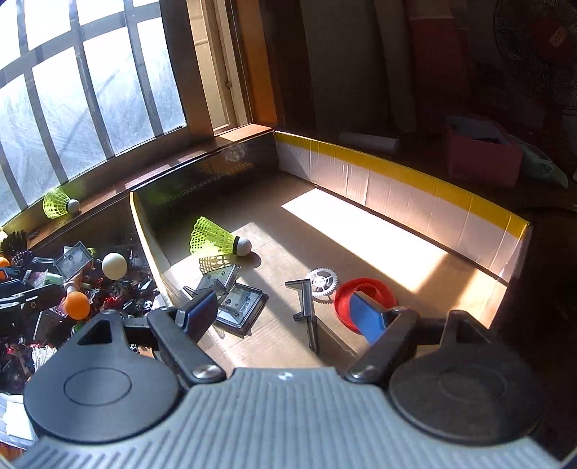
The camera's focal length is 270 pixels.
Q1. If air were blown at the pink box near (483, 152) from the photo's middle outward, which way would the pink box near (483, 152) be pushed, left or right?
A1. right

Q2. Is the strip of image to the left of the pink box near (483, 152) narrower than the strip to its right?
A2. no

